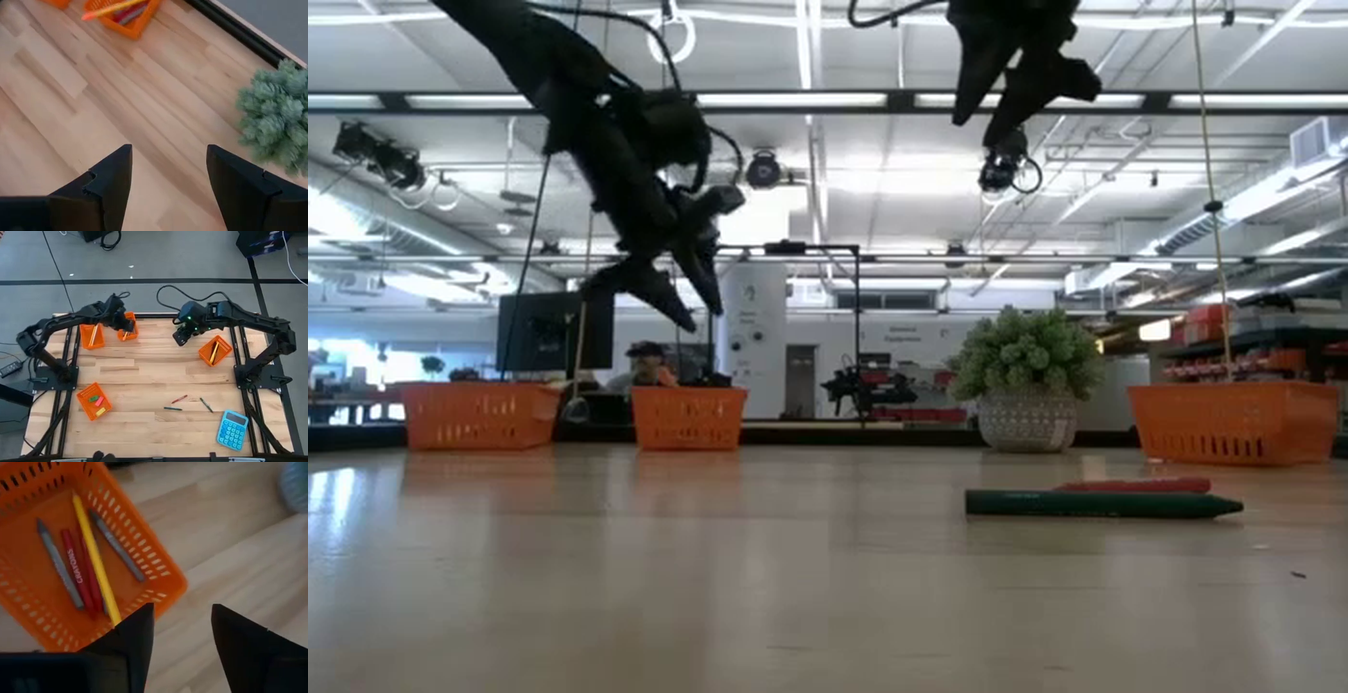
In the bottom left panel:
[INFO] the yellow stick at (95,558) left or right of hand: left
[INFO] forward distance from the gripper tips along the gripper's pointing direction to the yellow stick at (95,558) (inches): 3.5
